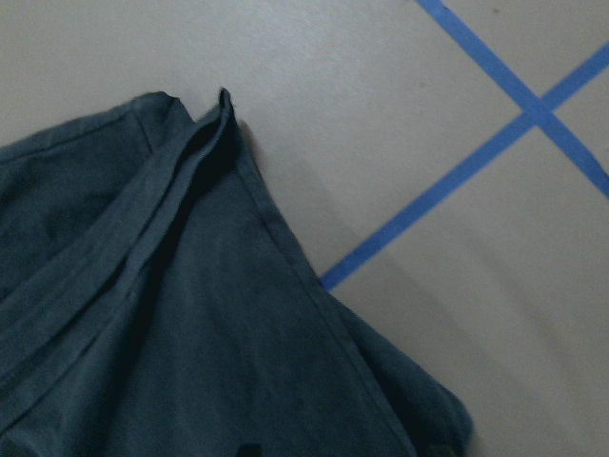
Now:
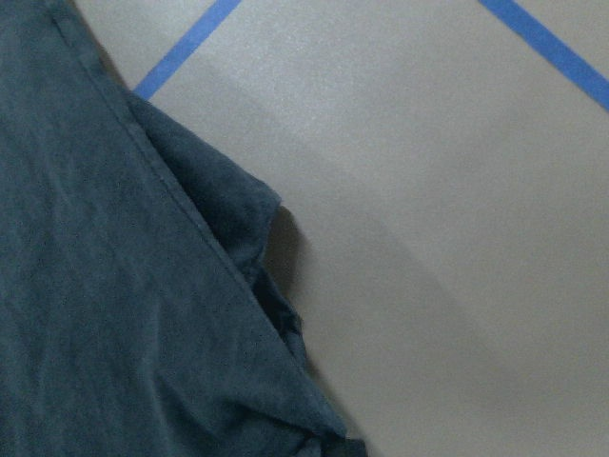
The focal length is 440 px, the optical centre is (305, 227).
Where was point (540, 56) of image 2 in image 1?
out of view
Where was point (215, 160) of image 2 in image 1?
[411, 369]
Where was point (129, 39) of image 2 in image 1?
[320, 229]
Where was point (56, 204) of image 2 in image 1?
[255, 384]
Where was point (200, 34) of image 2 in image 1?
[389, 235]
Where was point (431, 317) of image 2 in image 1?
out of view
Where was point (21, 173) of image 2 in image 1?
[221, 350]
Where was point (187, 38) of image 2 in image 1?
[377, 237]
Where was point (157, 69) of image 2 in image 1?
[346, 262]
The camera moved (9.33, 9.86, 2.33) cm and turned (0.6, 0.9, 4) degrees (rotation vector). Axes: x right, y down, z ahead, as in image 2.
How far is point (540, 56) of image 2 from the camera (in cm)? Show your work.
Match in image 1: out of view, so can't triangulate
Estimated depth ≈ 18.6 cm
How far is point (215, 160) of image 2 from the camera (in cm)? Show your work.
Match in image 1: (411, 369)
Lens distortion: small
With the camera's turn undone = (411, 369) rotated by (-0.6, -0.9, -4) degrees = (414, 366)
Shift in y = 366 - 160 = 206 px
Pixels from centre = 366 - 227 = 139 px
Depth = (focal length × move down - pixels from centre × move ahead) / shift = (440 × 9.86 - 139 × 2.33) / 206 = (4338.4 - 323.87) / 206 = 4014.53 / 206 = 19.5 cm
